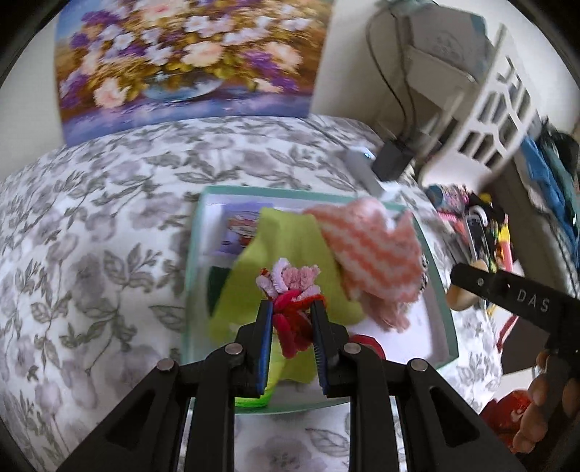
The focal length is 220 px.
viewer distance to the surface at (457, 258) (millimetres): 313
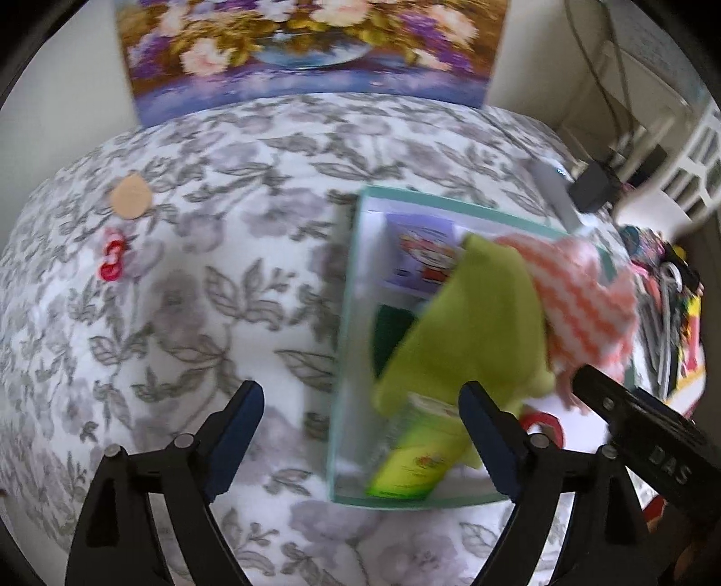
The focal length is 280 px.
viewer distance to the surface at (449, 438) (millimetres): 132
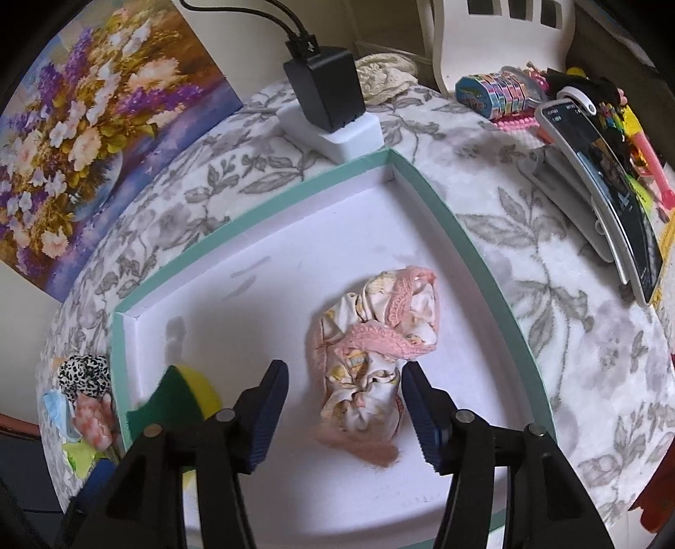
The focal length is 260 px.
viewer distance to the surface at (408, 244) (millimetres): 158
